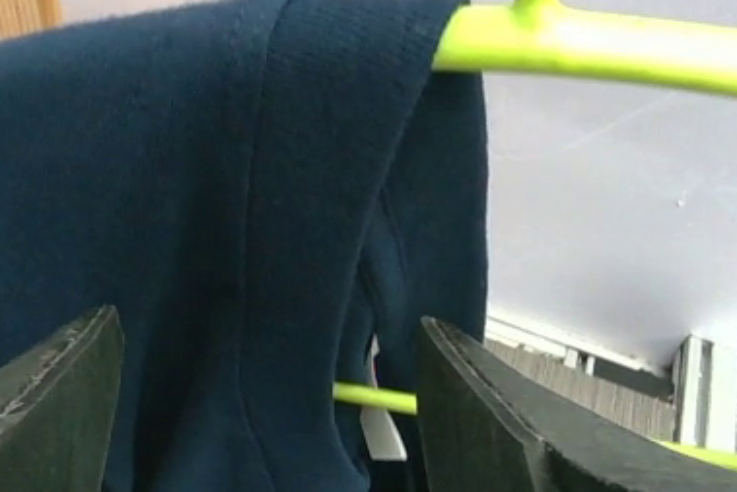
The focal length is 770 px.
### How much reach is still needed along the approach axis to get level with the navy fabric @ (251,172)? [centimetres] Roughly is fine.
1 cm

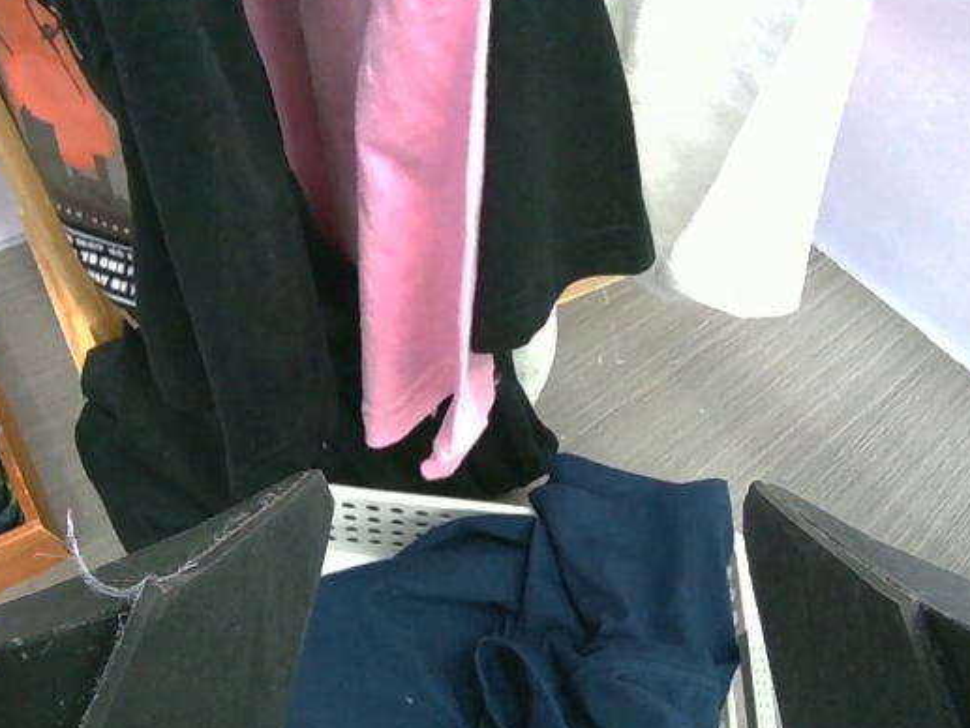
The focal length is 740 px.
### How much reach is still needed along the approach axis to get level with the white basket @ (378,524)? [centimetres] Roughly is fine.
16 cm

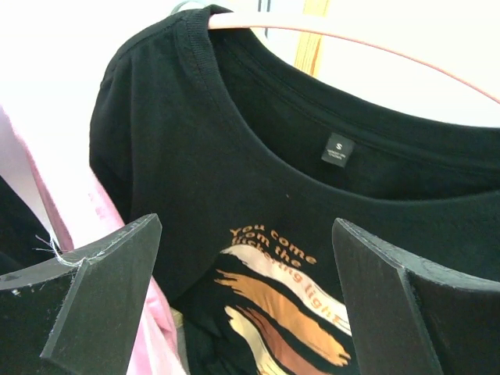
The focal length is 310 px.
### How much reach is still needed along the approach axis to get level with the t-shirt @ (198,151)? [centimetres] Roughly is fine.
8 cm

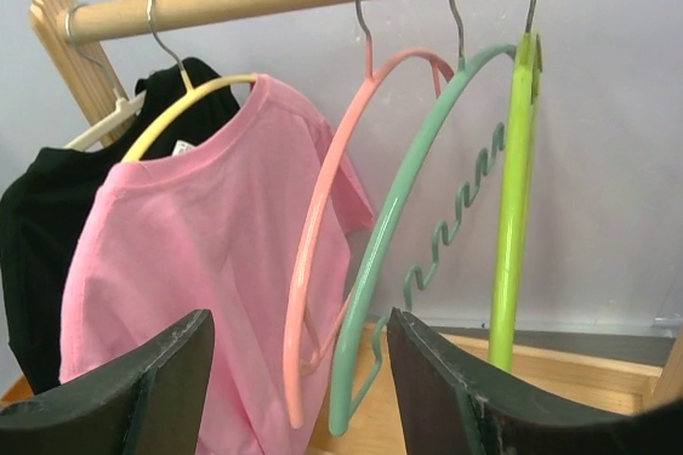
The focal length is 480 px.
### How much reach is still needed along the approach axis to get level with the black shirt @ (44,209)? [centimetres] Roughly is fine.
18 cm

